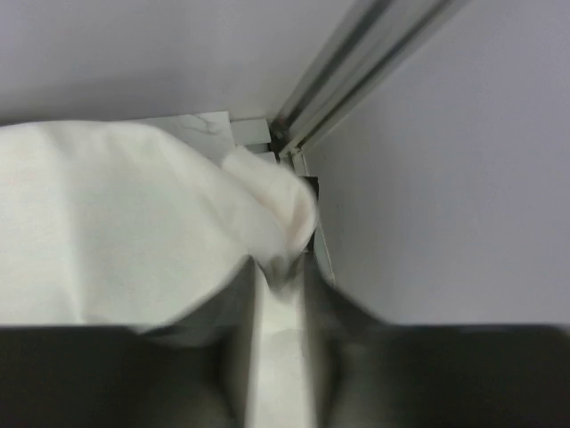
From the viewpoint of this photo, the metal corner post @ (356,62) is 196 millimetres away.
The range from the camera to the cloth @ (116,223) is 193 millimetres.
In the real scene, the metal corner post @ (356,62) and the cloth @ (116,223) are separated by 162 millimetres, point to point.
The z-distance from the camera to the point at (427,79) is 169 millimetres.
